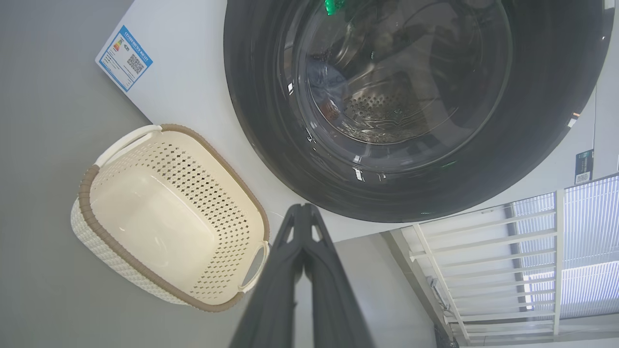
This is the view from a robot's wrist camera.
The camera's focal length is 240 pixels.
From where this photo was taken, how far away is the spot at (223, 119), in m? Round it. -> roughly 0.43 m
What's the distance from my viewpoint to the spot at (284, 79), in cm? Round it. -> roughly 36 cm
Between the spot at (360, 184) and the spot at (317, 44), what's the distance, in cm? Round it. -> roughly 24 cm
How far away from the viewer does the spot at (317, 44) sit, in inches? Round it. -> roughly 14 in
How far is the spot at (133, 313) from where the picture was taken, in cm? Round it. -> roughly 36 cm
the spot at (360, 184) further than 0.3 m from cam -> yes
